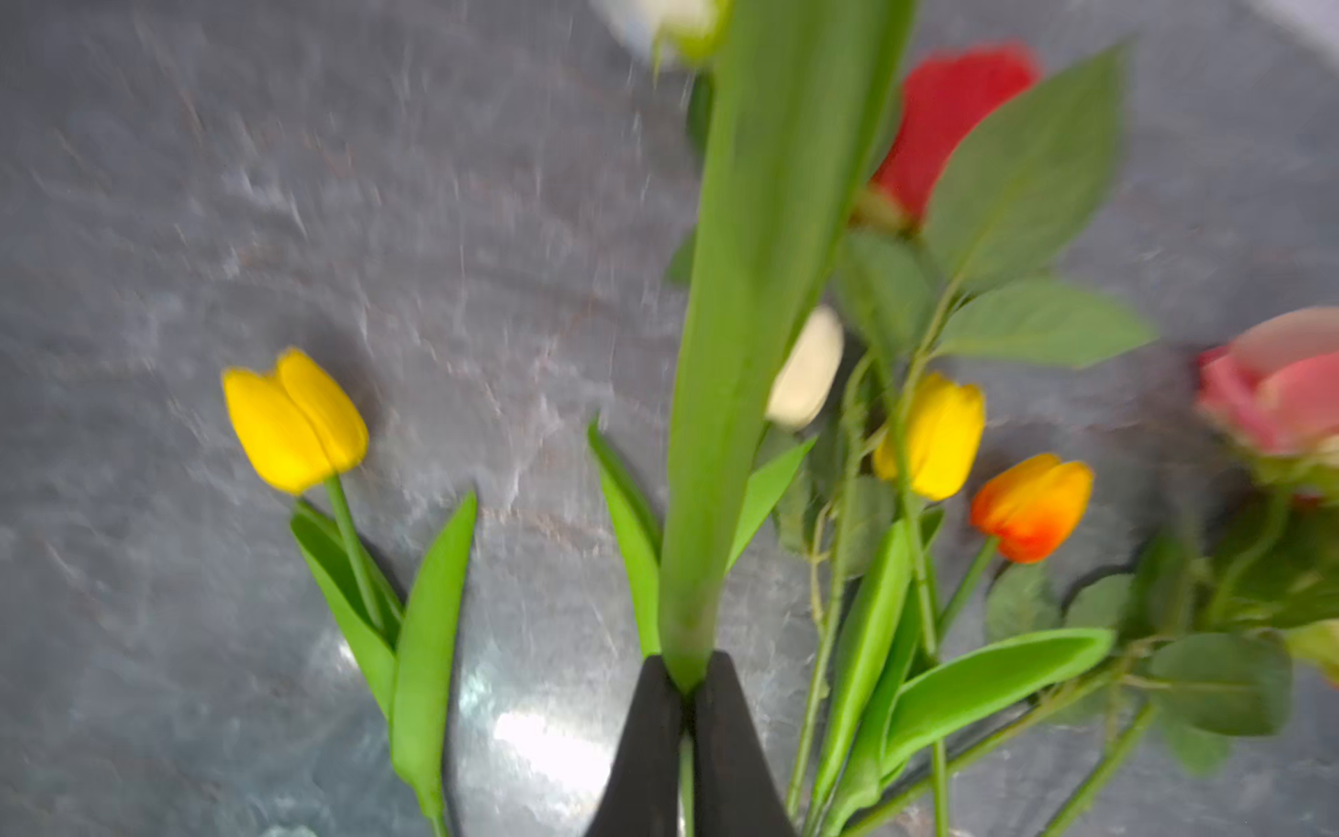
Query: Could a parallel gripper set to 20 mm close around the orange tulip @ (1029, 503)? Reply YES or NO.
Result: NO
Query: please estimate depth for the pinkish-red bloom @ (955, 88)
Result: 165 mm
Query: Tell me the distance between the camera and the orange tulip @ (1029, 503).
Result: 185 mm
